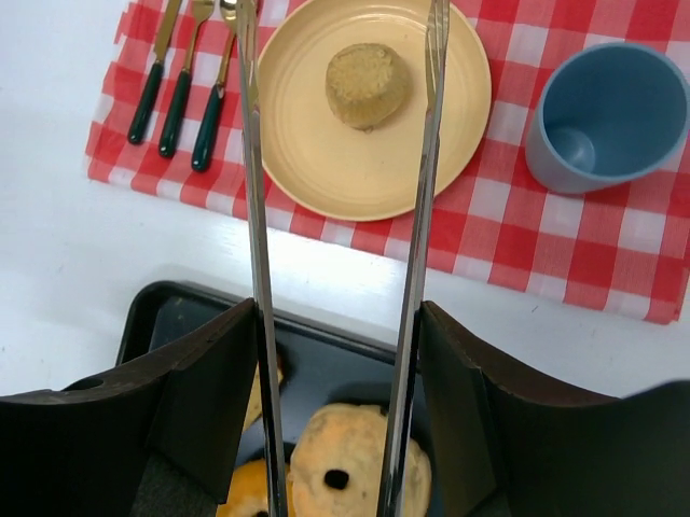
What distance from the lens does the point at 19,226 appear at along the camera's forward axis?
0.445 meters

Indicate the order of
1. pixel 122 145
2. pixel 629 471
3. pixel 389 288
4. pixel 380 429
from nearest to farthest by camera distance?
pixel 629 471, pixel 380 429, pixel 389 288, pixel 122 145

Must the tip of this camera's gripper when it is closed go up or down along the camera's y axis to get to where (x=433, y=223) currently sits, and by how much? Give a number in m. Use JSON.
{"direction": "up", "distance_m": 0.045}

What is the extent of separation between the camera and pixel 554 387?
75 mm

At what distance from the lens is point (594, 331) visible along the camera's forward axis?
32.6 centimetres

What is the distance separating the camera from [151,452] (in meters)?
0.071

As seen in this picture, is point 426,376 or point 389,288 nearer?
point 426,376

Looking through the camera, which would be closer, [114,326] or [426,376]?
[426,376]

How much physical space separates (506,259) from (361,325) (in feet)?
0.429

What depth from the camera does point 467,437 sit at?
8.2 cm

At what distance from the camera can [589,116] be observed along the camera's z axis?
294 millimetres

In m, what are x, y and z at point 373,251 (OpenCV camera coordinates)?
(0.016, -0.003, 0.351)

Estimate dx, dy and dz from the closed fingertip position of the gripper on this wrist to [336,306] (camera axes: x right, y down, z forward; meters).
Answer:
(-0.010, 0.025, 0.220)

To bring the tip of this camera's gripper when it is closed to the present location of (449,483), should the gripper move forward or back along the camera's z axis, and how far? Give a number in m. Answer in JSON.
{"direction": "back", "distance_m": 0.050}

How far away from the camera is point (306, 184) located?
36.1cm

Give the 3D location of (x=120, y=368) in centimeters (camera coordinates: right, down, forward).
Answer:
(-4.6, 2.2, 8.3)

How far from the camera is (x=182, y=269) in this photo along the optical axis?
402mm

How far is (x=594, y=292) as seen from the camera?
1.032ft

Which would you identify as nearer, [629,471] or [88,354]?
[629,471]

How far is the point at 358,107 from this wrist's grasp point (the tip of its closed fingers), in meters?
0.220

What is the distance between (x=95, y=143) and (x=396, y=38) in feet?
0.998

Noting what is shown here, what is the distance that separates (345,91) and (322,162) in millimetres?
66

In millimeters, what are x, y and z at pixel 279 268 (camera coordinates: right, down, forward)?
(-67, 12, 382)

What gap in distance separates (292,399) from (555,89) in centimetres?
31.3

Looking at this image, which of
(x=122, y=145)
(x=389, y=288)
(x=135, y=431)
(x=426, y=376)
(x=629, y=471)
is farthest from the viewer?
(x=122, y=145)

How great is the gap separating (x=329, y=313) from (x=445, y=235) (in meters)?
0.121

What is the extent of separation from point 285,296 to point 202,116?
0.188m
